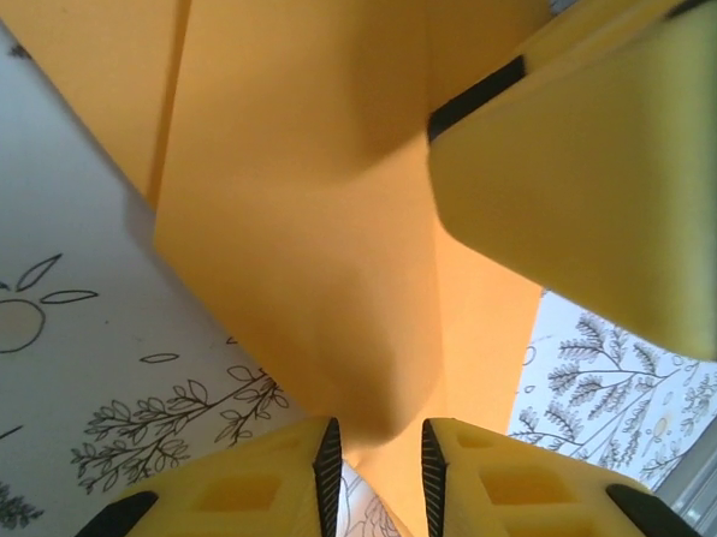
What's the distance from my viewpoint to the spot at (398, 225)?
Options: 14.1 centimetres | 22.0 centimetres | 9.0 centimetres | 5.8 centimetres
9.0 centimetres
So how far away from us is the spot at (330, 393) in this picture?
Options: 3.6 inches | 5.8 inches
3.6 inches
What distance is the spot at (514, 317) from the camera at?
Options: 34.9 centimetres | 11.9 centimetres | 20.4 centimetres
11.9 centimetres
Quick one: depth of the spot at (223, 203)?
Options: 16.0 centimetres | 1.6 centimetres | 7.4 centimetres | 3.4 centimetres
7.4 centimetres
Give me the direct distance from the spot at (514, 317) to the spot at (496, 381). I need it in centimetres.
1.7 centimetres.
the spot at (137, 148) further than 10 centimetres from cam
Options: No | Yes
No
